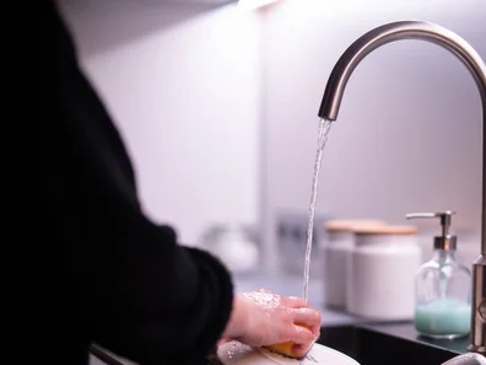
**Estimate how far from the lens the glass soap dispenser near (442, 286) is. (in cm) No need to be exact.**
Depth: 186 cm.

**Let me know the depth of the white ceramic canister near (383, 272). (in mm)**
Estimated at 1943 mm.

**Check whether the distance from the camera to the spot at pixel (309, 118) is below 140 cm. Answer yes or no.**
No.

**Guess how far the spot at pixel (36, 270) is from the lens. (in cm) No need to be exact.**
Close to 117 cm.

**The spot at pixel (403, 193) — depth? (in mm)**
Roughly 2162 mm.

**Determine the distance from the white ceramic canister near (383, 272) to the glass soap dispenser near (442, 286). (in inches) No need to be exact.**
5 in

